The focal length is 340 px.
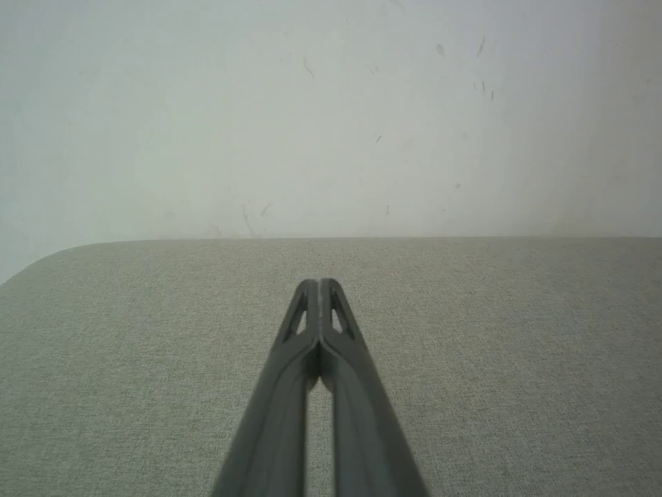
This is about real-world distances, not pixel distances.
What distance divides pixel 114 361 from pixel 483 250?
0.44m

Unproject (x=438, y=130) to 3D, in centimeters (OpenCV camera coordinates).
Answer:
(18.0, -20.0, 57.1)

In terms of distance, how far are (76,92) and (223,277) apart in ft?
1.34

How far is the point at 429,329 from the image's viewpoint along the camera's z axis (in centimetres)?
31.1

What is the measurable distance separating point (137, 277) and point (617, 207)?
33.10 inches

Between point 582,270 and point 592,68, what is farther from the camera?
point 592,68

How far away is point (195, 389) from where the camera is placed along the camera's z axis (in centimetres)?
25.9

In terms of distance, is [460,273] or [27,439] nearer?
[27,439]

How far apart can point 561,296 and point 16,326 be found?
56.5cm

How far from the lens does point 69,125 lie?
0.54 m

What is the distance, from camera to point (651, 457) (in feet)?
0.72

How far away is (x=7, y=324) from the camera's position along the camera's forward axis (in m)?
0.34

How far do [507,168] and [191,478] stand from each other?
2.083 ft

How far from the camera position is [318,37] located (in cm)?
49.7

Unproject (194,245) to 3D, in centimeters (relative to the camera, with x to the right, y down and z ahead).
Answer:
(-19.5, -0.4, 48.6)

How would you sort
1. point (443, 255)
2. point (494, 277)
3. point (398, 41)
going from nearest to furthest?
1. point (494, 277)
2. point (443, 255)
3. point (398, 41)

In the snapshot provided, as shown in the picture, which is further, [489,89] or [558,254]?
[489,89]

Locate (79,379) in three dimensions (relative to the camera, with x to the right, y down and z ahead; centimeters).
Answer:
(-20.2, 10.5, 27.0)

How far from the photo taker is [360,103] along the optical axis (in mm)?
545

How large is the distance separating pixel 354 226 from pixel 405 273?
26.3cm

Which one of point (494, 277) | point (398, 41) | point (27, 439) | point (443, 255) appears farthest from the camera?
point (398, 41)

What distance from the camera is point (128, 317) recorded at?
13.21 inches

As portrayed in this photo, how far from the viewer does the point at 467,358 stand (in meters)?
0.28
